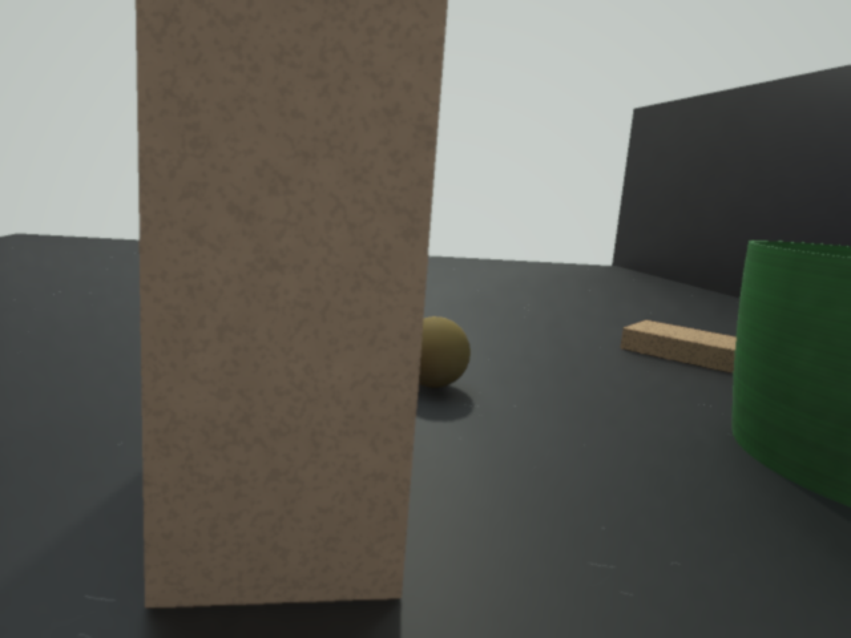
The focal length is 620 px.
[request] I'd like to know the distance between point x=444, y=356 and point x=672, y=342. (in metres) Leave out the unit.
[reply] 0.227
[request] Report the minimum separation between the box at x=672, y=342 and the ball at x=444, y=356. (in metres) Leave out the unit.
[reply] 0.188
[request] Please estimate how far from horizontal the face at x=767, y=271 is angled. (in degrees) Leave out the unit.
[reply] 89
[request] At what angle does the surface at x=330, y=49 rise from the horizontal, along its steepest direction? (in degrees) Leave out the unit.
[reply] 90
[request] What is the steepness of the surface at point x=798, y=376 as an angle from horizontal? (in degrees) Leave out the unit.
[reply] 85
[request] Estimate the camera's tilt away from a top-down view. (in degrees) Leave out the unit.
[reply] 78
